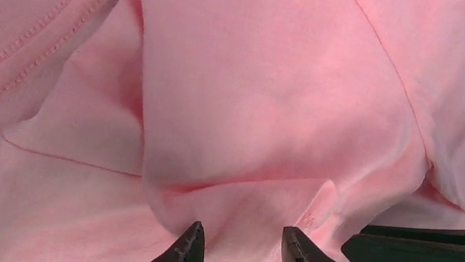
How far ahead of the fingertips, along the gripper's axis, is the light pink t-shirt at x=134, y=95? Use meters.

0.029 meters

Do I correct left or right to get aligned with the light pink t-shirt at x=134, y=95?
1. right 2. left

2

